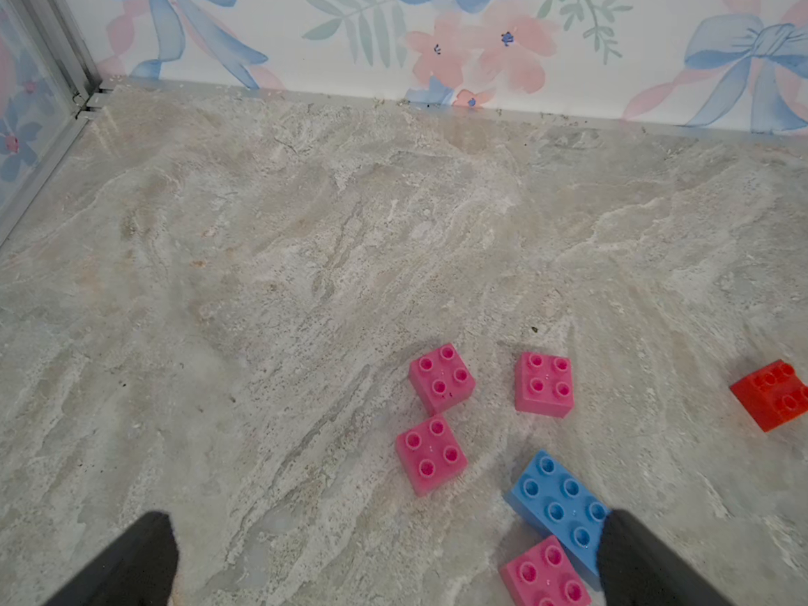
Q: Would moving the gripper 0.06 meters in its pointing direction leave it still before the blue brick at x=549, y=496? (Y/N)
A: Y
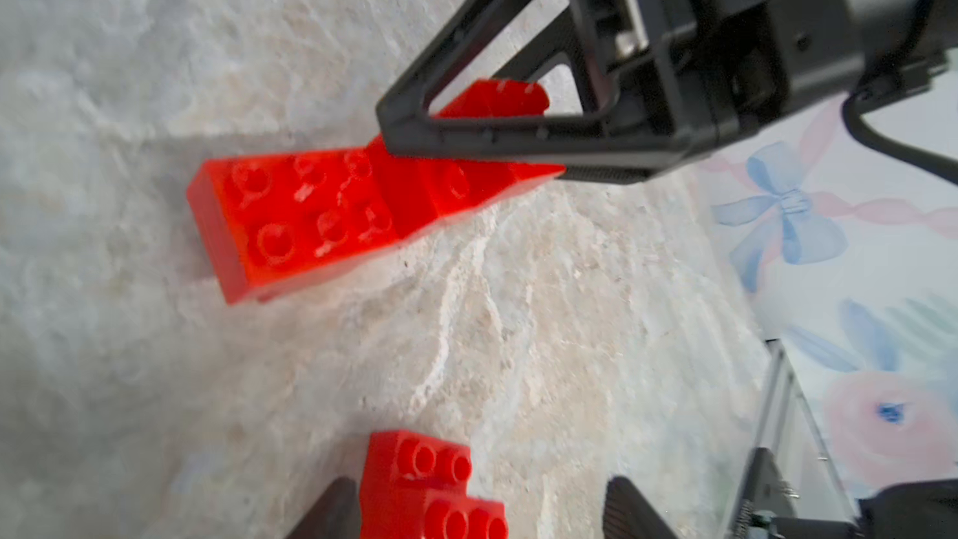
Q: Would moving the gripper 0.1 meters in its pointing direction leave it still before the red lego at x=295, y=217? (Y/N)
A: N
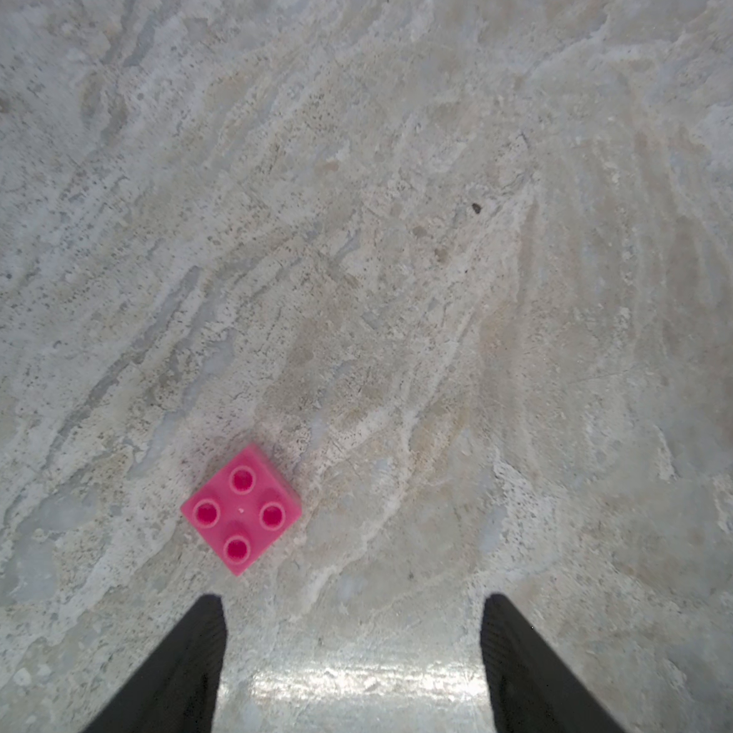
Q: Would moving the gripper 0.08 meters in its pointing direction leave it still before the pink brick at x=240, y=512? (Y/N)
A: N
